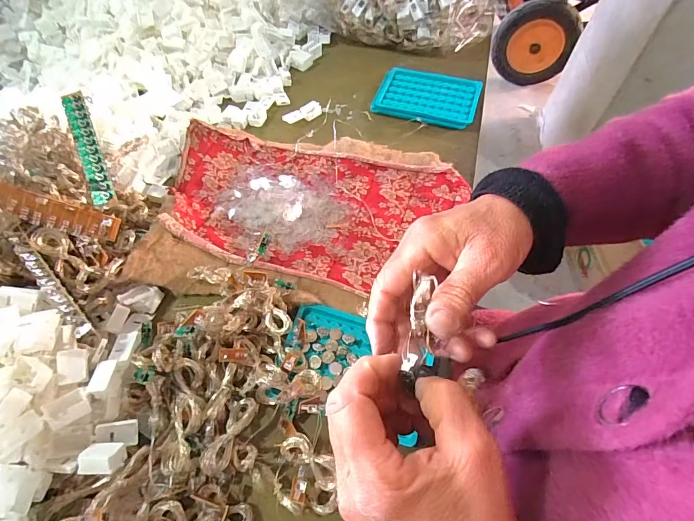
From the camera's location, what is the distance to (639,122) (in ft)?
1.00

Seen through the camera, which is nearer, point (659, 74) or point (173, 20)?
point (173, 20)

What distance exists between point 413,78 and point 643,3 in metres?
0.87

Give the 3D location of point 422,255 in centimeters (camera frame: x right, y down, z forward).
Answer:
(4.9, -0.3, 25.4)

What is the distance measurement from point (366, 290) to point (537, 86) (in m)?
1.70

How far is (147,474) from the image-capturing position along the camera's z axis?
0.916 feet

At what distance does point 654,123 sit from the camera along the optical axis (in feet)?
0.99

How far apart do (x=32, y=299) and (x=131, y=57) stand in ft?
1.26

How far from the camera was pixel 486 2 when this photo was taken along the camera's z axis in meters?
0.64

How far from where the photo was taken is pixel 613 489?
0.19 metres

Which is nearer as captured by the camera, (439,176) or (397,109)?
(439,176)

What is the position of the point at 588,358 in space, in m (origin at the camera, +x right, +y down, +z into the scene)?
(0.154, 0.063, 0.249)

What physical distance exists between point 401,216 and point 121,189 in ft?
1.03

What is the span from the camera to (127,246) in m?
0.38

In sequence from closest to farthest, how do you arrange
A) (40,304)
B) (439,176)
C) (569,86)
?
1. (40,304)
2. (439,176)
3. (569,86)

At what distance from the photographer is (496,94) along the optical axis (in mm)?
1628

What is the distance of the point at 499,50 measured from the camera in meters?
1.60

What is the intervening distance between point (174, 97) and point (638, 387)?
56.8 cm

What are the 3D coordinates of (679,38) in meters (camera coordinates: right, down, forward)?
(0.747, -0.500, 0.879)

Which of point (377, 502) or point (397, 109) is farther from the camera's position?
point (397, 109)

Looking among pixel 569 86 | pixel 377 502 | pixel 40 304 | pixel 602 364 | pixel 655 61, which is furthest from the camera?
pixel 569 86

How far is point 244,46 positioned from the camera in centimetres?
56.0

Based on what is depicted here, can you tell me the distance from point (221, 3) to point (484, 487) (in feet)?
2.19
